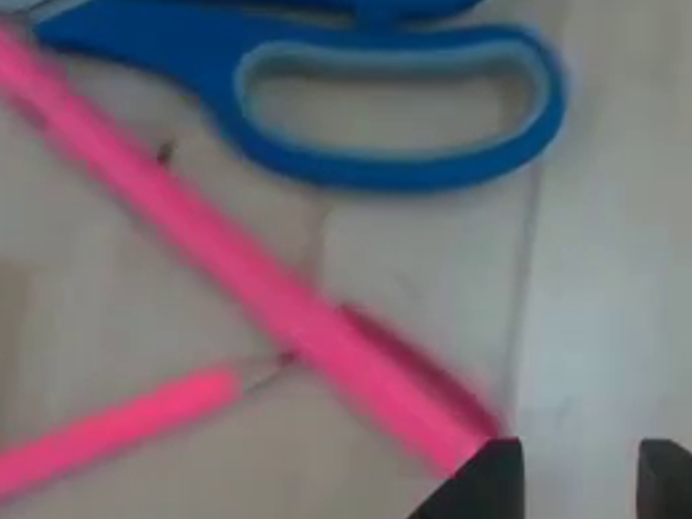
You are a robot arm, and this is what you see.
Along the camera's viewing axis, pixel [134, 158] is 17.2 cm out.
The camera is separated from pixel [384, 432] by 17.4 cm.
Measured in 3D, the distance from pixel [25, 107] to pixel [208, 504] is 8.3 cm.
The z-distance from the camera to pixel [25, 107] is 17.9 cm.
In this image, the depth of pixel [483, 403] is roughly 17.6 cm.
